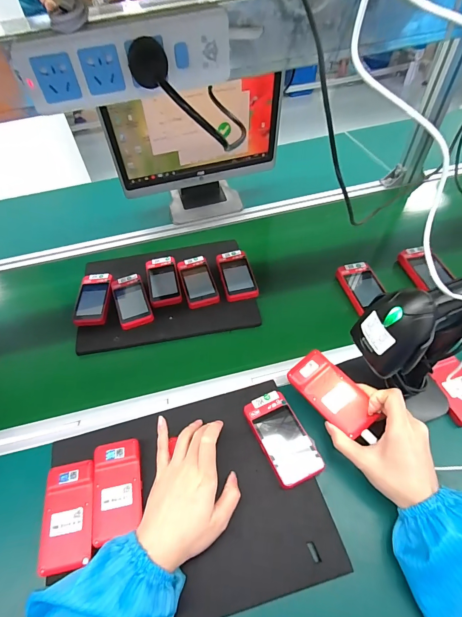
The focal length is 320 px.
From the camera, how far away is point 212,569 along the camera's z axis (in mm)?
344

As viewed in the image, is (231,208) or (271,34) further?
(231,208)

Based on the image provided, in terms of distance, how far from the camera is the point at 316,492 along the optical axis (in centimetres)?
39.6

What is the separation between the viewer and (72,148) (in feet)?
6.867

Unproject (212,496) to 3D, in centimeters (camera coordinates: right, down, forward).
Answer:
(-2.1, 21.7, 34.8)

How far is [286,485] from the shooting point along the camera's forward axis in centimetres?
39.2

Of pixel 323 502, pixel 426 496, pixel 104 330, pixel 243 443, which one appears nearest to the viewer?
pixel 426 496

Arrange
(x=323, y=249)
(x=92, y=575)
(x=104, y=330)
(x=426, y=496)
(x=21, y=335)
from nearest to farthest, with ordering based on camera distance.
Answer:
(x=92, y=575) → (x=426, y=496) → (x=104, y=330) → (x=323, y=249) → (x=21, y=335)

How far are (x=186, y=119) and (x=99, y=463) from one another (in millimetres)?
679

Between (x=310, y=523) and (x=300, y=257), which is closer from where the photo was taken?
(x=310, y=523)

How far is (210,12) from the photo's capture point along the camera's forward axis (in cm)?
30.0

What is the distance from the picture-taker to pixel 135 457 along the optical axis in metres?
0.412

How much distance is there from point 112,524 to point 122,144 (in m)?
0.705

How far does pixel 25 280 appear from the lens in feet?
3.636

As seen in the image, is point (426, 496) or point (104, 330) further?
point (104, 330)

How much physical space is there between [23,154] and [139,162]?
5.368 feet

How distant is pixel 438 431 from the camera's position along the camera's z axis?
0.472 m

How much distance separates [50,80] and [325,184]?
0.986 metres

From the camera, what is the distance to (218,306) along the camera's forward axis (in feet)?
2.011

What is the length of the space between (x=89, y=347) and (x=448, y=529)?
0.564m

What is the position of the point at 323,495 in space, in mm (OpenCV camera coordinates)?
(119, 243, 398)

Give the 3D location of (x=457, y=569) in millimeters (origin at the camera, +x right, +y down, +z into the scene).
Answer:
(226, 262, 310)

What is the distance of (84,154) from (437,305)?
2436 millimetres
